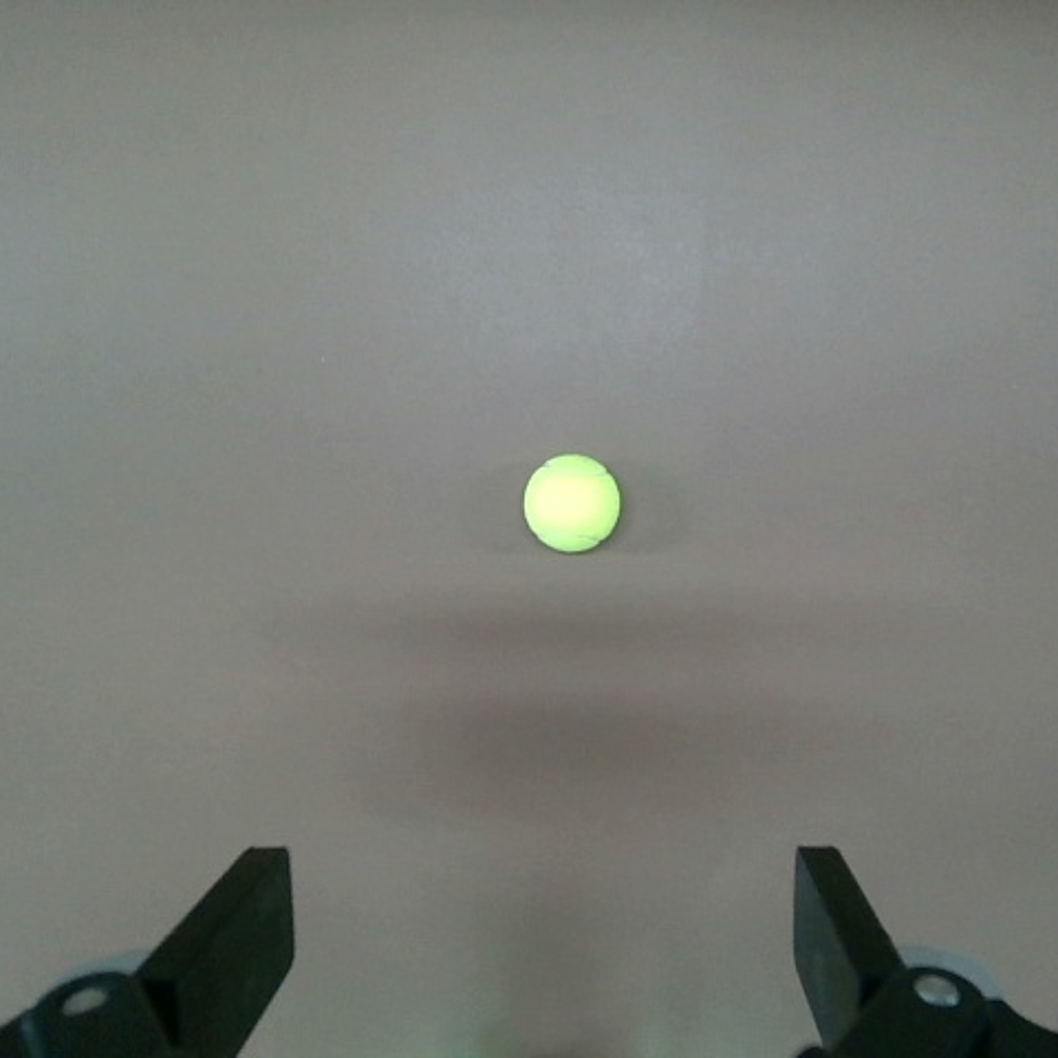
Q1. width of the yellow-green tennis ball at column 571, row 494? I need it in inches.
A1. 2.5

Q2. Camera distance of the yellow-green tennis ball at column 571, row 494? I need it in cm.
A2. 56.7

